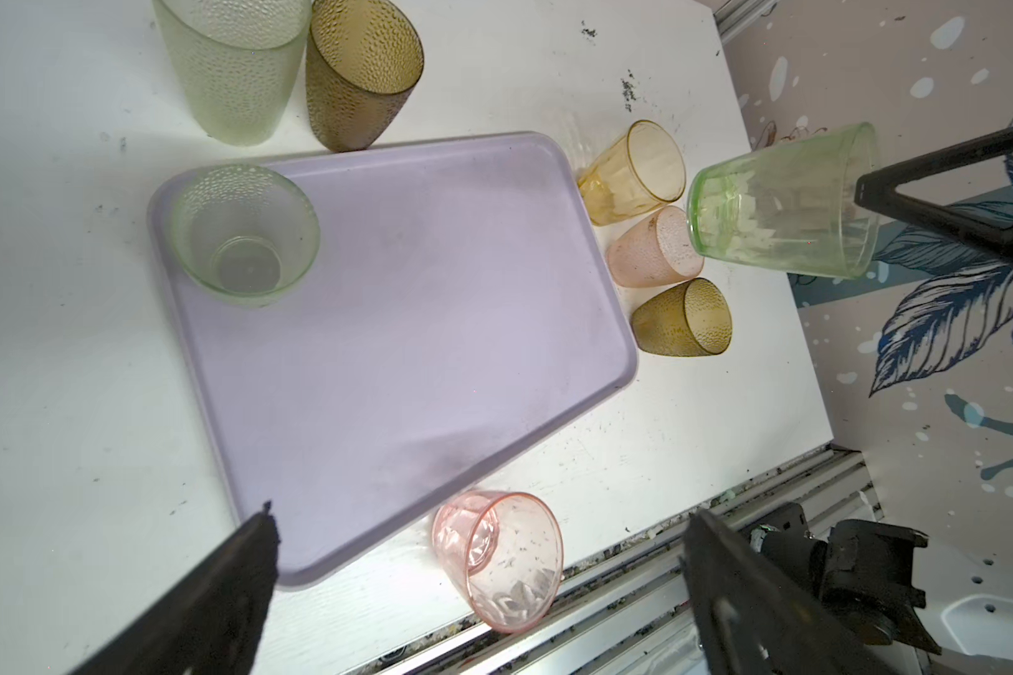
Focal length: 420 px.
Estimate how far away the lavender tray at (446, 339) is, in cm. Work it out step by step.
Real size ≈ 38.2 cm
Opposite edges: (198, 394), (604, 264)
Size in pixels = √((604 − 198)² + (394 − 264)²) = 426 px
Depth = focal length × real size ÷ size in pixels = 420 × 38.2 ÷ 426 = 37.7 cm
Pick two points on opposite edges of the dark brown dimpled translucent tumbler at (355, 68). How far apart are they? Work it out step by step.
Real size ≈ 7.9 cm
Opposite edges: (306, 68), (422, 68)
Size in pixels = 422 − 306 = 116 px
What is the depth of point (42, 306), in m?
0.246
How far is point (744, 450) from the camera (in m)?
0.517
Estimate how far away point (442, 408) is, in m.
0.345
